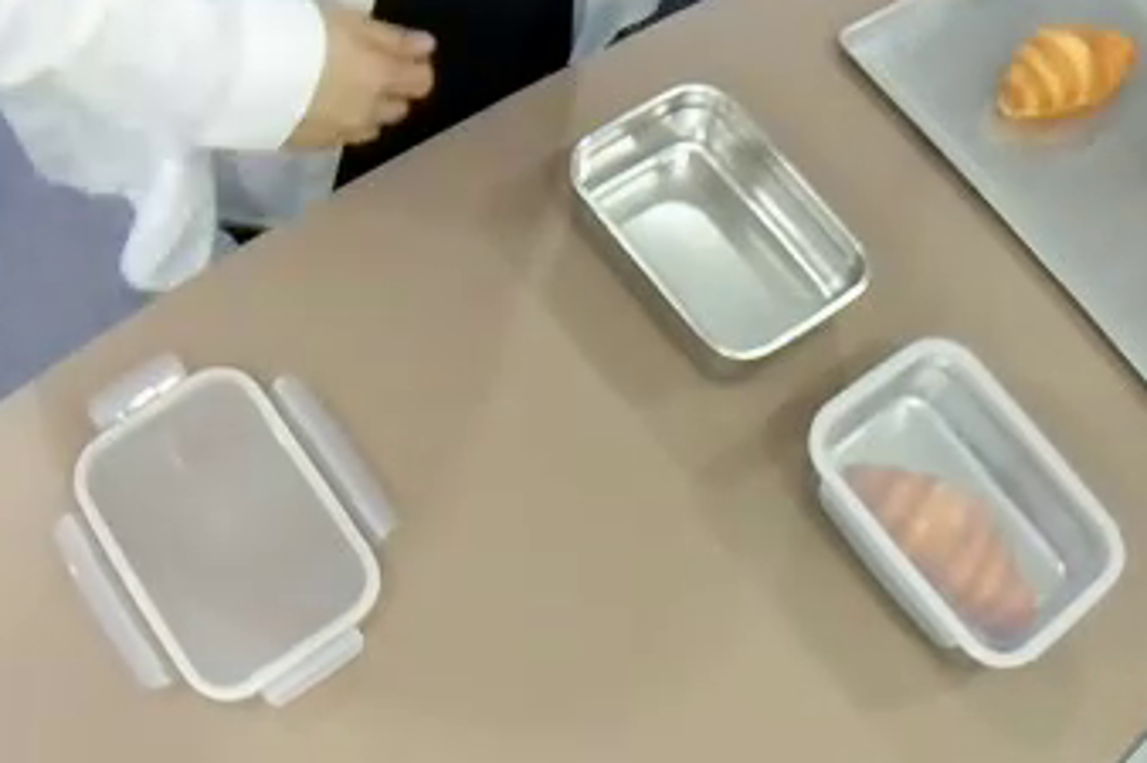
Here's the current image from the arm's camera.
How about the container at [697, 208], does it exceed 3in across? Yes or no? Yes.
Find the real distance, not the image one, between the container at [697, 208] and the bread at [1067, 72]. 12.2in.
